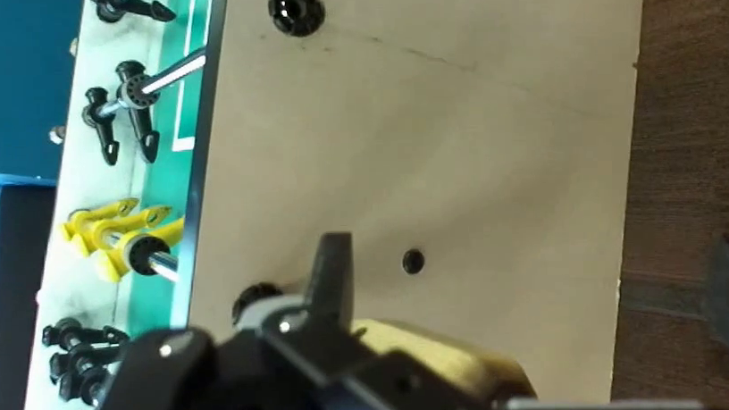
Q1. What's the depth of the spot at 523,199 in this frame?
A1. The depth is 398 millimetres.

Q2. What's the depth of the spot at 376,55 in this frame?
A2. The depth is 344 millimetres.

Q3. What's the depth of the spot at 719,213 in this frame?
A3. The depth is 896 millimetres.

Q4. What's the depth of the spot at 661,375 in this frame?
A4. The depth is 946 millimetres.

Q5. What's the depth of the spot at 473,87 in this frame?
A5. The depth is 376 millimetres.

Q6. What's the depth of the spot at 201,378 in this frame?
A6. The depth is 106 millimetres.

